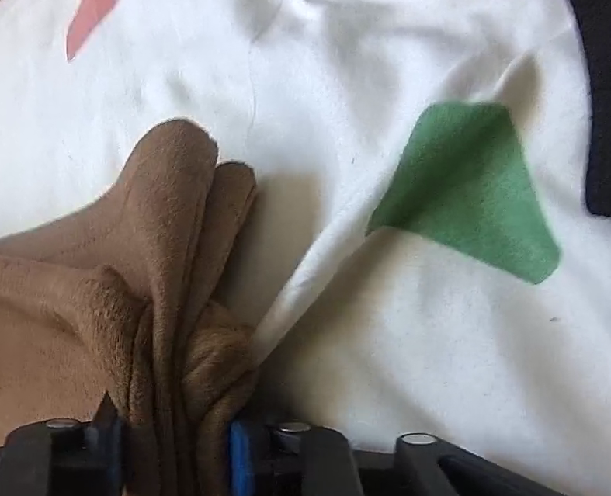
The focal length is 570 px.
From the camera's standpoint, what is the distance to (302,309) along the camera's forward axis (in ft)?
0.505

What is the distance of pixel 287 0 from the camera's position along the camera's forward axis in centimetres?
19.0

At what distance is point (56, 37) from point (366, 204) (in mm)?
228

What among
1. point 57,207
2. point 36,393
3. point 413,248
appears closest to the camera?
point 413,248

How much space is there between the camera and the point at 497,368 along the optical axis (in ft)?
0.412

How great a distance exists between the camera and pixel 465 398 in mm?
127

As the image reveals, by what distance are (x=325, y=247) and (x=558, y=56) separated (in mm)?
79

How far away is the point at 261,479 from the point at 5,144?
0.262 m

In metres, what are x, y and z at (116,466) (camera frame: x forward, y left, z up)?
(0.092, 0.032, -0.038)

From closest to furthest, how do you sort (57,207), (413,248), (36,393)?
1. (413,248)
2. (36,393)
3. (57,207)

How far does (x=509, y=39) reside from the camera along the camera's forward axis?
0.141 metres

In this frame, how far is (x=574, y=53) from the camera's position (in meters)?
0.127

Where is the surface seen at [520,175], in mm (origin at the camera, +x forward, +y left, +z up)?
(132, -52, 17)

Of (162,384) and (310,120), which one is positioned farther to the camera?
(310,120)

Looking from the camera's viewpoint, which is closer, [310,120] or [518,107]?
[518,107]

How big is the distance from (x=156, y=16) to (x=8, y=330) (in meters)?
0.146

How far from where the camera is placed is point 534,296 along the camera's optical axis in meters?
0.126

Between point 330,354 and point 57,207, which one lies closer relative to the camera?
point 330,354

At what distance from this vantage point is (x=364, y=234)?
0.149 m

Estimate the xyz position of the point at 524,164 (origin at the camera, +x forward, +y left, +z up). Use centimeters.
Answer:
(13.1, -5.3, 2.0)

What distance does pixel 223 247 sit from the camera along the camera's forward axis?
142 mm

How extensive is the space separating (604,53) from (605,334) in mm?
57
